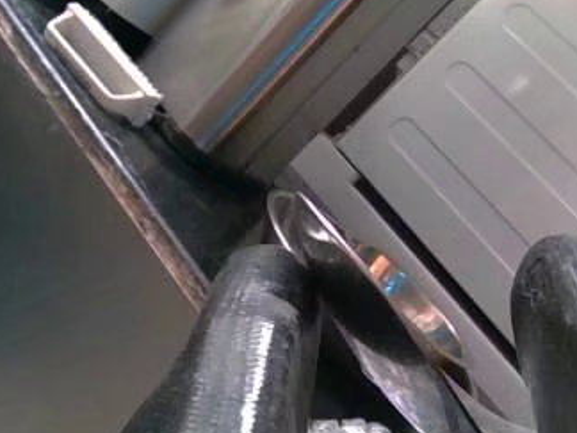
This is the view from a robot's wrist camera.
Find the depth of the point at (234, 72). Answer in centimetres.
~46.0 cm
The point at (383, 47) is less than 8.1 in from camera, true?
no
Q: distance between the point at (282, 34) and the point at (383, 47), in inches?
~3.0 in
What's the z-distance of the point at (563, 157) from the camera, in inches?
~25.2 in
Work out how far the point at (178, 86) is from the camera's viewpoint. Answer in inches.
~18.6 in
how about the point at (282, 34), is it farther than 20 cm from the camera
yes
